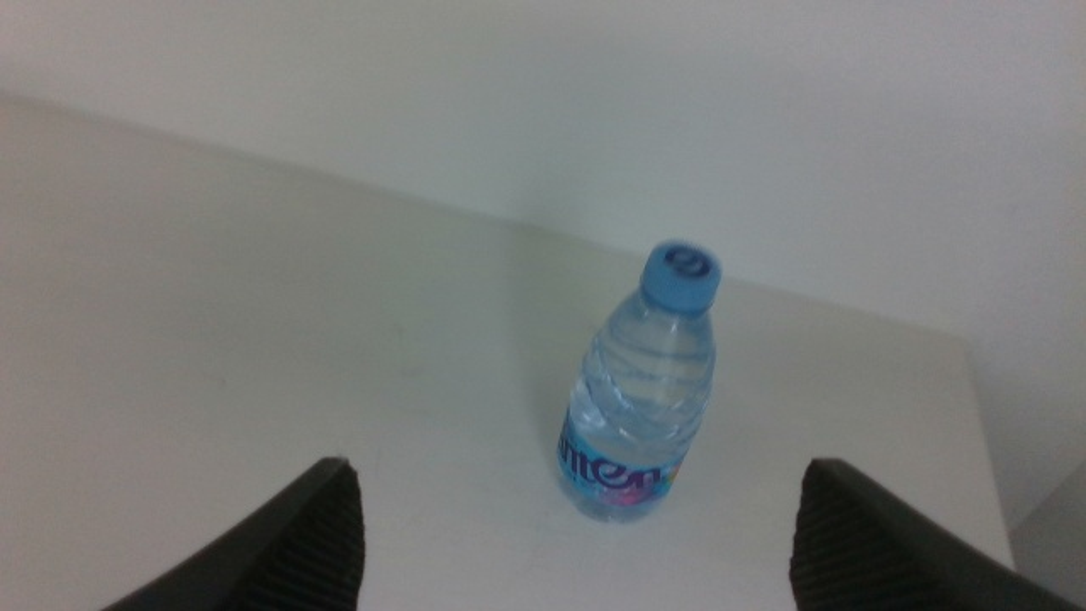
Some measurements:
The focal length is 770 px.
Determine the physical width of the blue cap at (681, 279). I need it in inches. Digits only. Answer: 1.1
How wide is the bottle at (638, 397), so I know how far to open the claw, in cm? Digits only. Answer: 5.9
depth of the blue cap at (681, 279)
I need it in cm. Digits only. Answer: 30.4
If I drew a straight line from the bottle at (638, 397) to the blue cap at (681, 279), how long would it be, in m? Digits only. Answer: 0.062
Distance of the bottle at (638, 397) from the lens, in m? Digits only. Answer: 0.336
